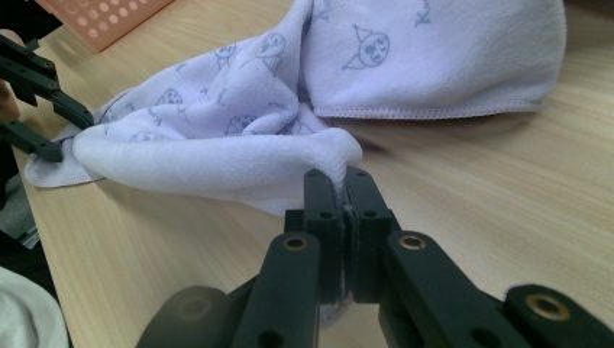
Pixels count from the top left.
Tell me: the point at (309, 35) or the point at (25, 306), which is nearer the camera?
=> point at (309, 35)
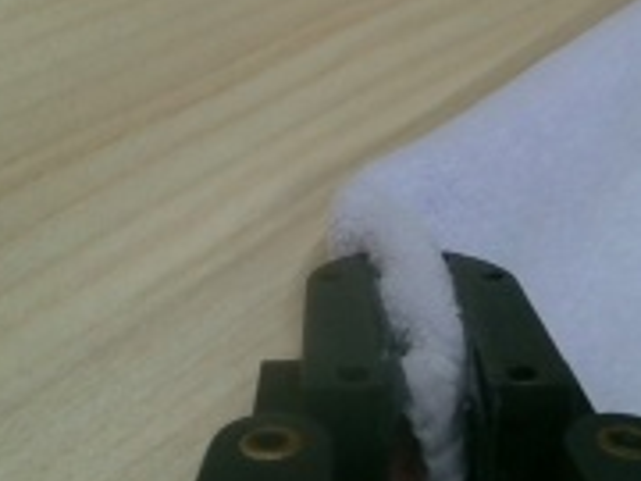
Tell me: the point at (582, 304) or the point at (300, 418), which is nearer the camera?
=> point at (300, 418)
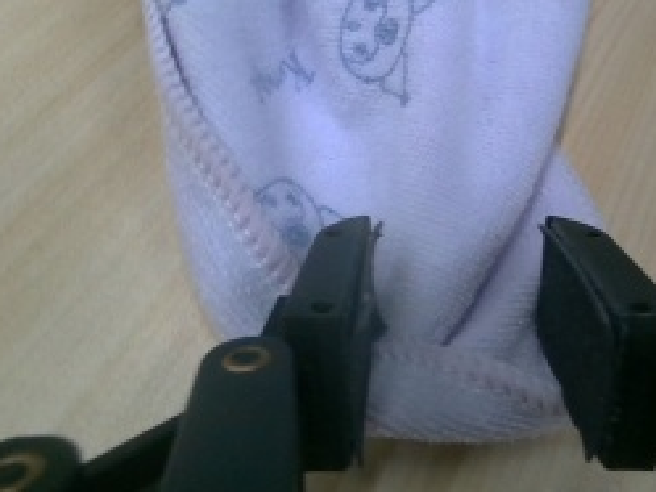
Tell me: the point at (609, 143) or the point at (3, 338), which is nearer the camera?
=> point at (3, 338)
